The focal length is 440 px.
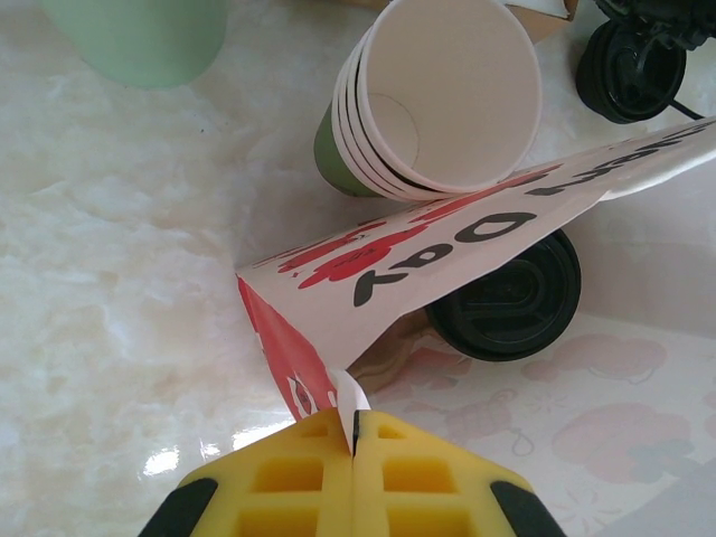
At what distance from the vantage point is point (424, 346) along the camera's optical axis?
0.318 metres

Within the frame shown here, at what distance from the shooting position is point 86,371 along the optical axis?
296mm

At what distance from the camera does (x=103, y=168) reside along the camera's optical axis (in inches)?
11.42

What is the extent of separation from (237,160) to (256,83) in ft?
0.188

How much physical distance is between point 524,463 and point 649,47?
374mm

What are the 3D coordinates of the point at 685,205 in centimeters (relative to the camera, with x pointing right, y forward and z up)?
(17.0, 22.1, 3.4)

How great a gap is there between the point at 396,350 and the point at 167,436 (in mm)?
176

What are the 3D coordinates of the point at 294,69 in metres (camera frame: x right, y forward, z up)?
(-0.041, 0.321, 0.148)

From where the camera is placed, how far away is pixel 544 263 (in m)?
0.274

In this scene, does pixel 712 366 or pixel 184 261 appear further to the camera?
pixel 184 261

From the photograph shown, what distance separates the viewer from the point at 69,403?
0.966 ft

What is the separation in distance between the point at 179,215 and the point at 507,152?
0.712 ft

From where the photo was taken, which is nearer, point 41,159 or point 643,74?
point 41,159

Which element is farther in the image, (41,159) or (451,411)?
(41,159)

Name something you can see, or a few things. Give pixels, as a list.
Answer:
- paper bag (448, 252)

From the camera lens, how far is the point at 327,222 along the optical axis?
33.6cm

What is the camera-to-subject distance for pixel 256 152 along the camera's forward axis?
0.318 meters

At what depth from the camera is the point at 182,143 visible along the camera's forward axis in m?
0.303
